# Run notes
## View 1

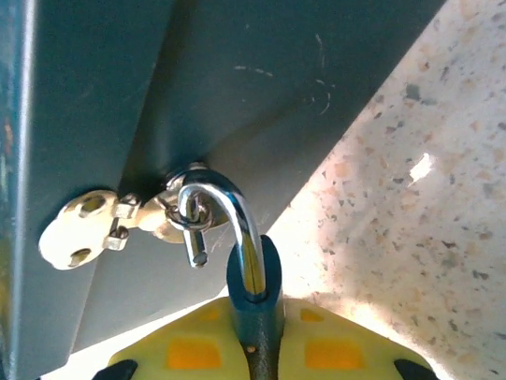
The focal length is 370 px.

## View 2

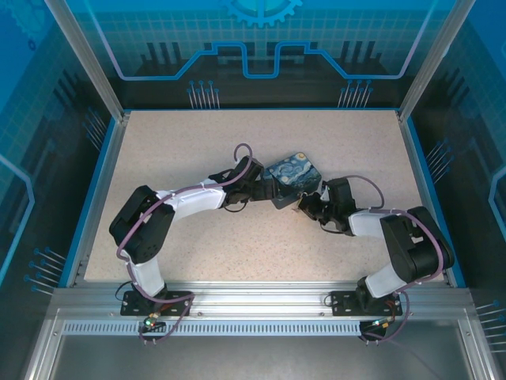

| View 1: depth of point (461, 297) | 7.9 centimeters |
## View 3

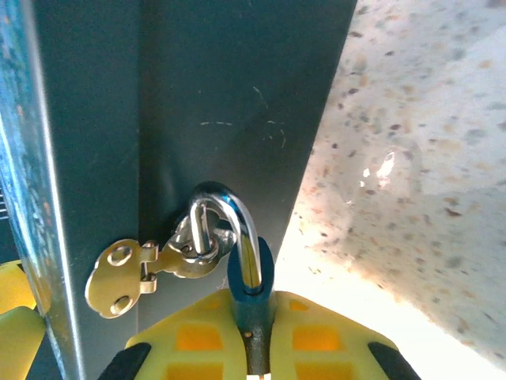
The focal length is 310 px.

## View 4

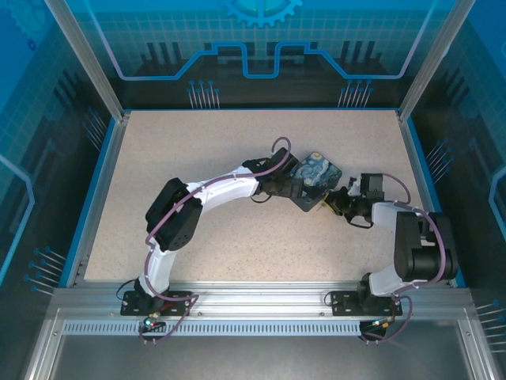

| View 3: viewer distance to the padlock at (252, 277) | 7.2 centimeters |
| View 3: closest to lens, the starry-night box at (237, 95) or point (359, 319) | the starry-night box at (237, 95) |
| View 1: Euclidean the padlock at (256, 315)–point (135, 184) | 3.5 centimeters |
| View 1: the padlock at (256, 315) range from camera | 7.0 centimeters |
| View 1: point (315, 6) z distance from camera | 6.1 centimeters |
